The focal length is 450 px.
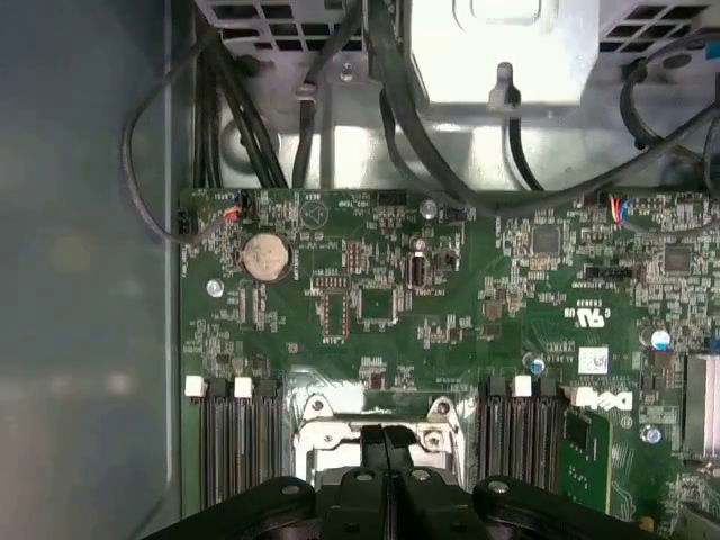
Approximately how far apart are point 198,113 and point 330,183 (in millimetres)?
71

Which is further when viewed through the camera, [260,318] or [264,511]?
[260,318]

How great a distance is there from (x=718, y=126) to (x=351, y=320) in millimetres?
176

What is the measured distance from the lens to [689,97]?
0.678 feet

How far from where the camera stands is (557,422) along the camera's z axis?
19.2 cm

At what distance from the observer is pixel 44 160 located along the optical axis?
0.386 ft

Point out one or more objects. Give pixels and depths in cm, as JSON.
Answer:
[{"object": "motherboard", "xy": [371, 304], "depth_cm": 19.8}]

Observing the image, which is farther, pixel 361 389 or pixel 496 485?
pixel 361 389

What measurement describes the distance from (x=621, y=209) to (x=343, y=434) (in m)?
0.147

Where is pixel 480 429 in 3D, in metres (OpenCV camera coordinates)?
(0.054, 0.068, 0.196)

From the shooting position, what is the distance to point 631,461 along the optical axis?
198mm

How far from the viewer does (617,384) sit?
197 millimetres

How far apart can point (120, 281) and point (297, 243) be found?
0.238ft

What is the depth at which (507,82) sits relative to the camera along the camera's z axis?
0.114 m

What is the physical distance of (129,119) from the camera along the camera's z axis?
0.158 metres

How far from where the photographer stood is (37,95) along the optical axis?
0.376 feet

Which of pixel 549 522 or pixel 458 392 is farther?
pixel 458 392

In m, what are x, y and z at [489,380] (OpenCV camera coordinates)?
(0.054, 0.043, 0.181)
